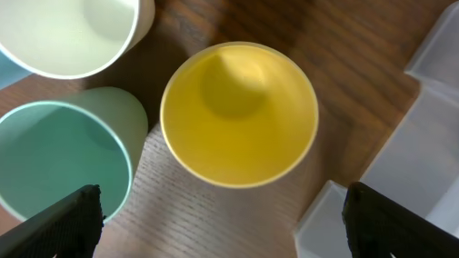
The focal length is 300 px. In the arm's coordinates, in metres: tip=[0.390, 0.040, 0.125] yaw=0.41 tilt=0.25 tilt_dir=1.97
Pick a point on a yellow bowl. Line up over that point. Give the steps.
Yellow bowl: at (239, 116)
Spot straight below the gripper: (215, 102)
Gap right in the picture: about 0.018 m
Gap up in the picture: about -0.010 m
Picture right, in the arm's axes = (cos(yaw), sin(yaw)) = (cos(0.41), sin(0.41)) = (0.917, 0.399)
Picture up, in the arm's axes = (-sin(yaw), cos(yaw)) = (-0.399, 0.917)
Move = gap right * picture right + gap up * picture up = 0.018 * (0.917, 0.399) + (-0.010) * (-0.399, 0.917) = (0.020, -0.002) m
New position = tip + move = (0.390, 0.040) + (0.020, -0.002) = (0.410, 0.038) m
Length of the move = sqrt(0.020^2 + (-0.002)^2) = 0.02010 m
Already lined up (within 0.02 m)? 0.02010 >= 0.02, so no
